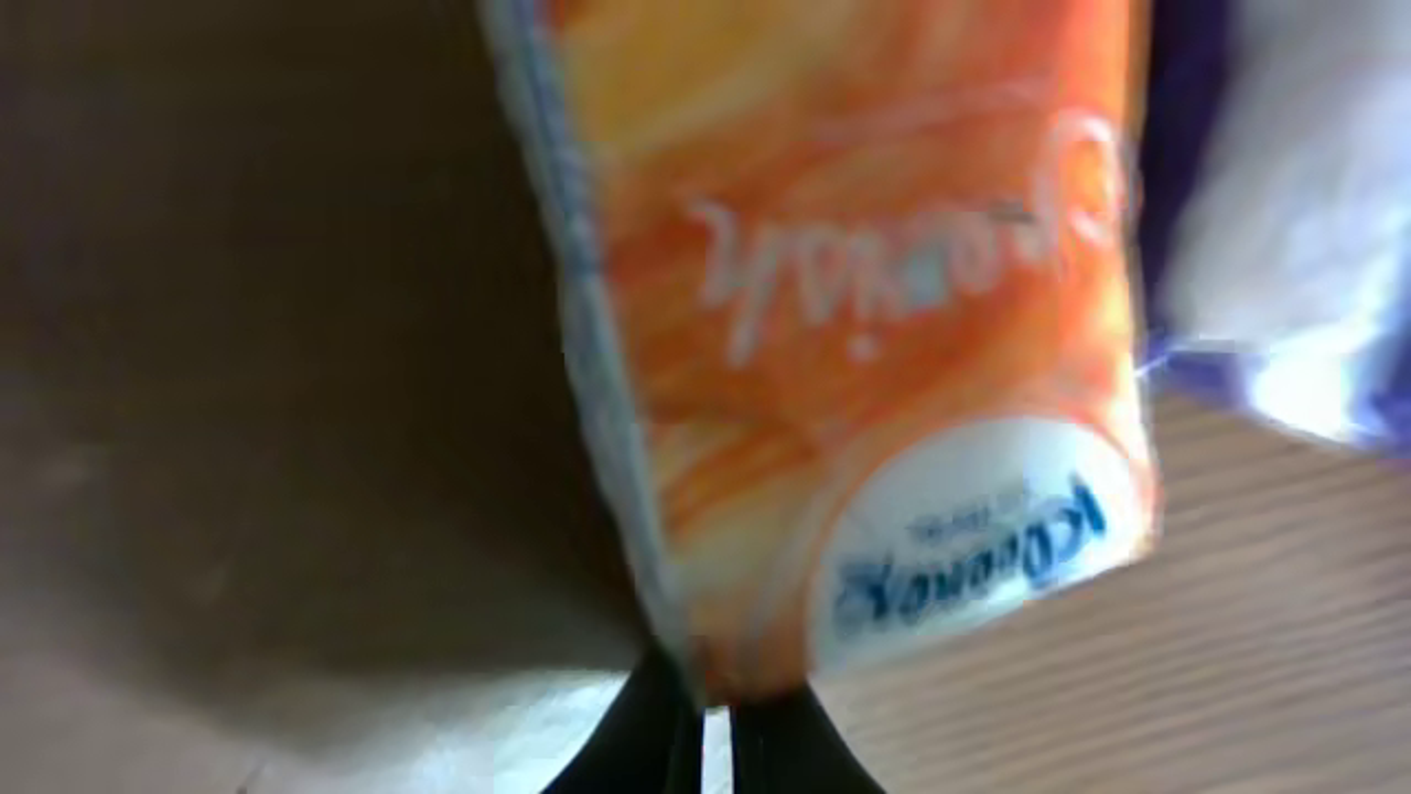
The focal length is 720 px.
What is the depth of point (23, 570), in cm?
7.2
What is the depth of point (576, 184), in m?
0.065
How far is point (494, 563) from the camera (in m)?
0.085
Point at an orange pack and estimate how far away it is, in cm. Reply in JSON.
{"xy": [830, 175], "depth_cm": 6.5}
